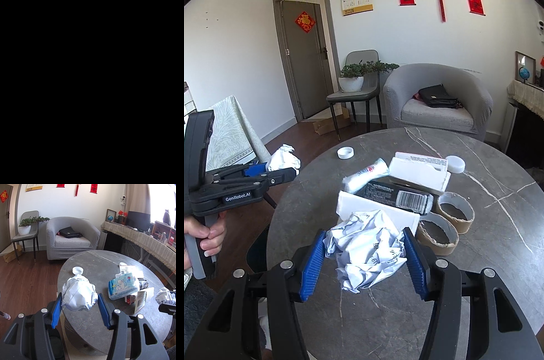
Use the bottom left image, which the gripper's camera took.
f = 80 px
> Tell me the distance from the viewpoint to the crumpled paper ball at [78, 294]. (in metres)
0.095 metres.
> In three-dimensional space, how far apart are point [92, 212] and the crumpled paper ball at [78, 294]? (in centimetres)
171.8 centimetres.
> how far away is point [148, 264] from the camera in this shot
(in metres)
1.027 metres.
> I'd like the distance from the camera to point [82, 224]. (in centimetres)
119.7 centimetres.
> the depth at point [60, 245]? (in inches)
37.0 inches.
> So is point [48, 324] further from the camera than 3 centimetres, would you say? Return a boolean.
True
